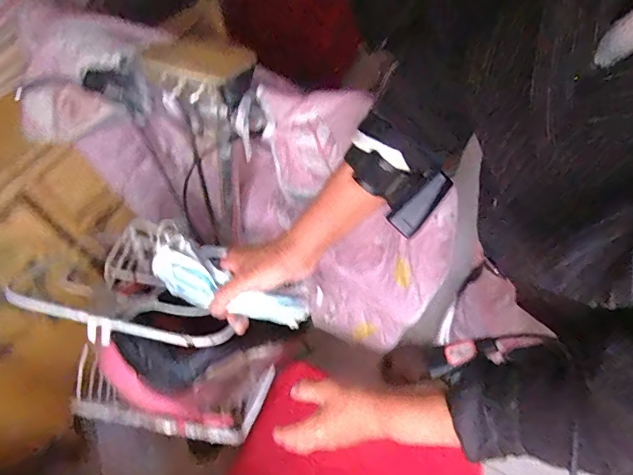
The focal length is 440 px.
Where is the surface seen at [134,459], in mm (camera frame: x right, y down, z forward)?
(-452, 551, 1087)

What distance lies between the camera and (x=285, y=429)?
0.505 metres

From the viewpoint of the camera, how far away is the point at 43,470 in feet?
3.094

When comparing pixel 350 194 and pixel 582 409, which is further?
pixel 350 194

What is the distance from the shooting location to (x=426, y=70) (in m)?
0.436

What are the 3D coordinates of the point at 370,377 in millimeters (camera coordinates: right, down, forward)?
(153, 395, 1234)

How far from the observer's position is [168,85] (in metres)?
0.480

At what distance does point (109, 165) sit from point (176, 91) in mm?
366

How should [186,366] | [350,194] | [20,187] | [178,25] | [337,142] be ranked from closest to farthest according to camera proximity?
[350,194] → [337,142] → [186,366] → [20,187] → [178,25]

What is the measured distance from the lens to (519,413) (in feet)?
1.148

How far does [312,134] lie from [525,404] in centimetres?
34.0

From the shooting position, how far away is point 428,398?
0.411m

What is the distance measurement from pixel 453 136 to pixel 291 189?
0.211 metres

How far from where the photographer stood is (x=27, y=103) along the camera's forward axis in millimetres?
608

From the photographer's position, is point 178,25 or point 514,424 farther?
point 178,25

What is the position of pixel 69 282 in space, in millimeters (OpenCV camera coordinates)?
(-485, 88, 868)

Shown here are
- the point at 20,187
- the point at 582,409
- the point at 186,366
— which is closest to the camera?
the point at 582,409

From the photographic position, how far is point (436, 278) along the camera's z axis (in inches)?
35.07

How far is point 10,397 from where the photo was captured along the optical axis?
864 mm

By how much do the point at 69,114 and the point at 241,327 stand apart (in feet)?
1.249

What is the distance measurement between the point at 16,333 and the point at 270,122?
66.7cm

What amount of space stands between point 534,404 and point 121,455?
1.045 meters
